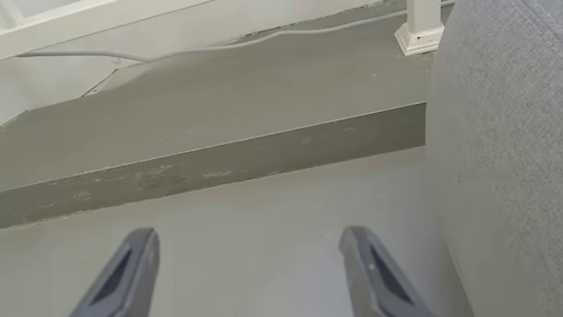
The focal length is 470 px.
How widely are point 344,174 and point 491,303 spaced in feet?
1.183

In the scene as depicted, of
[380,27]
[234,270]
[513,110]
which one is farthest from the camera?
[380,27]

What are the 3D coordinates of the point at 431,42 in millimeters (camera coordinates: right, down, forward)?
(212, -163, 704)

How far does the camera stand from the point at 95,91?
85.9 centimetres

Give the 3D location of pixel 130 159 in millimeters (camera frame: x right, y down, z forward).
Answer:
(-221, 2, 668)

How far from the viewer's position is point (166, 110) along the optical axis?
0.744 meters

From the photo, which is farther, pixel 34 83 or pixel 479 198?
pixel 34 83

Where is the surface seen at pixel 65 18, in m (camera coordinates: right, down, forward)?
(-0.306, -0.199, 0.654)

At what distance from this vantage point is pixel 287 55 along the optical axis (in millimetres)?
788

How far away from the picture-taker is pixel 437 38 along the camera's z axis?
0.705 m

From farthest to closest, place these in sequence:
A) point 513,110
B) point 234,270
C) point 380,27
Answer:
1. point 380,27
2. point 234,270
3. point 513,110

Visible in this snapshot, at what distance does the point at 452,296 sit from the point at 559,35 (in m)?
0.310

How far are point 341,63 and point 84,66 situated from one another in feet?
1.729

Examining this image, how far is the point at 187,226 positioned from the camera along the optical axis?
2.100 ft

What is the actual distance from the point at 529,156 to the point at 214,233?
0.444 metres

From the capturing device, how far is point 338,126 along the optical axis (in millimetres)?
637

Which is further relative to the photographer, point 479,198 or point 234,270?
point 234,270

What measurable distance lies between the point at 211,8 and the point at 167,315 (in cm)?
56.5

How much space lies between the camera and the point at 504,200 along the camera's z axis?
0.872 ft

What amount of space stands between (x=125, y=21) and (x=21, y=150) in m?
0.302

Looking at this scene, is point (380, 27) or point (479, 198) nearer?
point (479, 198)

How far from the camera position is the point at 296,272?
544 mm

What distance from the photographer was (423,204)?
584mm
